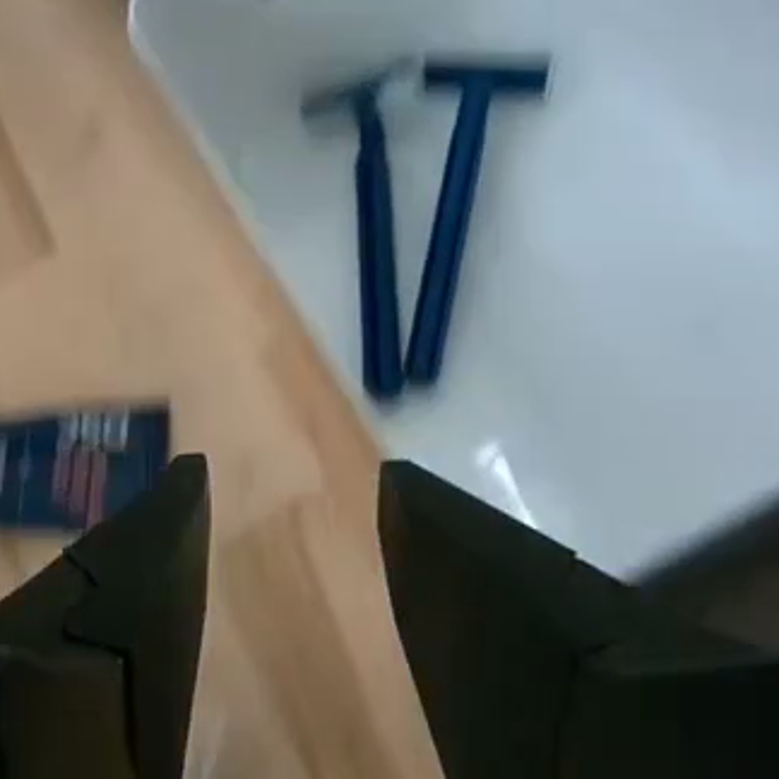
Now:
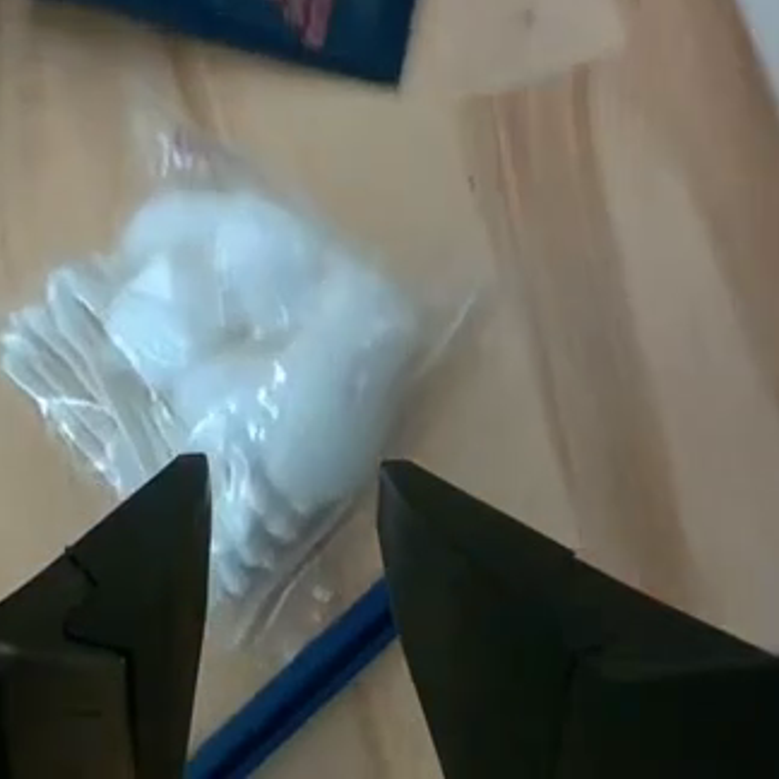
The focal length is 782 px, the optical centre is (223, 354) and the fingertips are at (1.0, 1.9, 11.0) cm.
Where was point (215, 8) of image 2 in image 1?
[18, 514]
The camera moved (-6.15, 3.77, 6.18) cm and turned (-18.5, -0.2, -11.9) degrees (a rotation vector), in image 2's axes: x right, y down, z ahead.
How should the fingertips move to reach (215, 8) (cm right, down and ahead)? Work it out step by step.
Match in image 1: (18, 514)
Lens distortion: small
With the camera's turn undone = (18, 514) rotated by (18.5, 0.2, 11.9) degrees = (20, 215)
Disparity in y = 215 - 8 = 207 px
Pixels from centre = 215 - 354 = -139 px
Depth = (focal length * move down - pixels from centre * move ahead) / disparity = (782 * 3.77 - (-139) * 6.18) / 207 = (2948.14 - (-859.02)) / 207 = 3807.16 / 207 = 18.4 cm
Right of the camera = (x - centre x) * depth / focal length = (215 - 223) * 18.4 / 782 = -0.2 cm
Down from the camera = (y - centre y) * depth / focal length = (8 - 354) * 18.4 / 782 = -8.1 cm
Offset = (right, down, depth) - fingertips = (-0.2, -8.1, 18.4) - (1.0, 1.9, 11.0) = (-1.2, -10.0, 7.4) cm
Between the fingers? no
